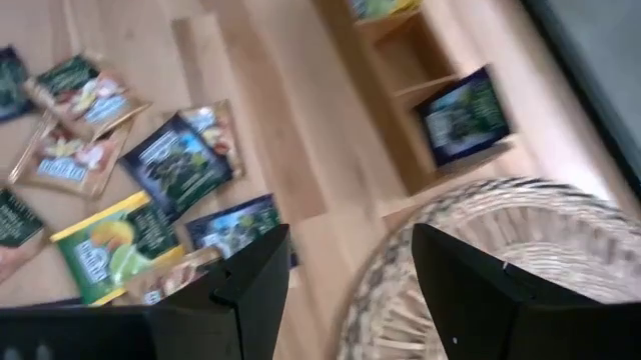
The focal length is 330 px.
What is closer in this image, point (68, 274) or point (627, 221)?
point (68, 274)

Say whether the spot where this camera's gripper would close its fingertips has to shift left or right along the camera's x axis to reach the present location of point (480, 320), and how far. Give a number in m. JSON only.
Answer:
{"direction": "right", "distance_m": 0.022}

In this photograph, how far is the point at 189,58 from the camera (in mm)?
308

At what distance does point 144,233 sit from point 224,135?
0.338ft

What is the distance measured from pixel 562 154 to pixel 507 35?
0.156 m

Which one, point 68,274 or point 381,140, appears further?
point 381,140

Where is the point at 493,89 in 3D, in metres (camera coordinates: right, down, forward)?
(0.138, -0.075, 0.267)

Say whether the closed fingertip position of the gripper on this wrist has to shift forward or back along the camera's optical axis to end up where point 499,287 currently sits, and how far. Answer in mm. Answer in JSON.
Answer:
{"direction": "back", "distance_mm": 45}

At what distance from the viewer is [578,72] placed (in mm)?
365

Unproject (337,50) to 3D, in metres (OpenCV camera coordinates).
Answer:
(0.010, -0.135, 0.338)

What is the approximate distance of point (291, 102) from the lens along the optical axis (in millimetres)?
312

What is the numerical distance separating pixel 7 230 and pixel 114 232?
7.3cm

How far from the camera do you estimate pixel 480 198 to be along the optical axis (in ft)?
1.013

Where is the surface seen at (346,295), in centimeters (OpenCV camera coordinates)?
(1.6, 9.5, 26.7)

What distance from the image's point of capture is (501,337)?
6.2cm

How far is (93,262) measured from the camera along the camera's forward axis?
0.239 meters

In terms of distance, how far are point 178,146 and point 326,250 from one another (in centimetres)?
15.2

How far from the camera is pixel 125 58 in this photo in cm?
29.7

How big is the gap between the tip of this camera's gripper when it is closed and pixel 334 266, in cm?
17.3

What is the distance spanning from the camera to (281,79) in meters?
0.318

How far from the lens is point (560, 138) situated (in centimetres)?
35.1

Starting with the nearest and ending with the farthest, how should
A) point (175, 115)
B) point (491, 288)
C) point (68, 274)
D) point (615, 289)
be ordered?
1. point (491, 288)
2. point (68, 274)
3. point (175, 115)
4. point (615, 289)

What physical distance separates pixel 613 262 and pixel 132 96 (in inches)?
18.74

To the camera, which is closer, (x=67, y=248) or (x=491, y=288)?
(x=491, y=288)

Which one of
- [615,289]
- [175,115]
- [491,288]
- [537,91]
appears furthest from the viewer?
[537,91]

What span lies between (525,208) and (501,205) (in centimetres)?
2.6

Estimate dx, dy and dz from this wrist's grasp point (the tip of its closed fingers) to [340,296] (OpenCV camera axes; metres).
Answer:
(0.000, 0.077, 0.157)
